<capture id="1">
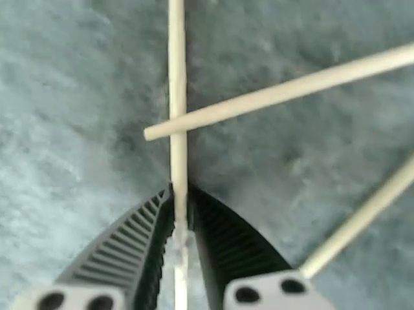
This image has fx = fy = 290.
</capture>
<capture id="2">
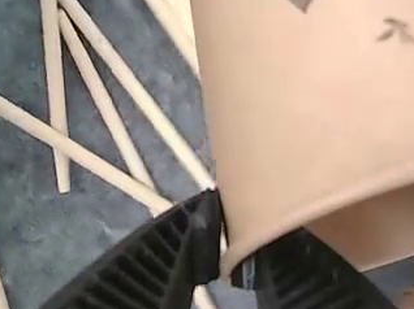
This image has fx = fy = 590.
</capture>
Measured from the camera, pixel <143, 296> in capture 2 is 4 inches away.
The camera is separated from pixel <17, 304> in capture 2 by 9 inches.
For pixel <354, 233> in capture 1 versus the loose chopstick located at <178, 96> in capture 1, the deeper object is pixel <354, 233> in capture 1.
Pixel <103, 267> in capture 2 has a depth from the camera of 4 inches.
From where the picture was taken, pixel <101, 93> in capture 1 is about 4 inches away.
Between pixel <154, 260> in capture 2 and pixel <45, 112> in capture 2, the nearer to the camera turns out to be pixel <154, 260> in capture 2.
